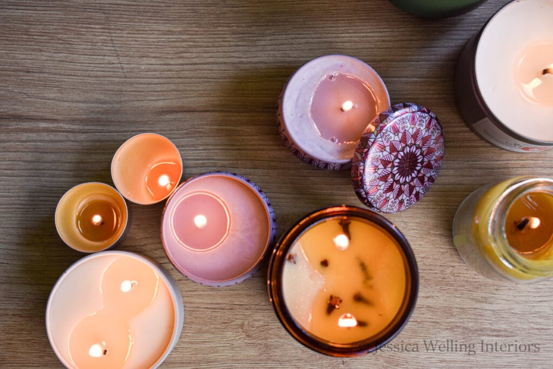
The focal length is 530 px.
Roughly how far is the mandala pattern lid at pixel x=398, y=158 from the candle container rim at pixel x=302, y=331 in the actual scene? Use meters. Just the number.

0.108

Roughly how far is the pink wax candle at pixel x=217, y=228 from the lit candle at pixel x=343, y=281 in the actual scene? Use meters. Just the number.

0.082

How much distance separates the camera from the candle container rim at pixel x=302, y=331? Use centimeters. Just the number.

26.8

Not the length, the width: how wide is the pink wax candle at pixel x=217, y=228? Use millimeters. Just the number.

65

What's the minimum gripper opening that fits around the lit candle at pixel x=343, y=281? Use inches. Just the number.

3.1

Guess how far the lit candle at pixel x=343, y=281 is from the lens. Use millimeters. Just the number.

287

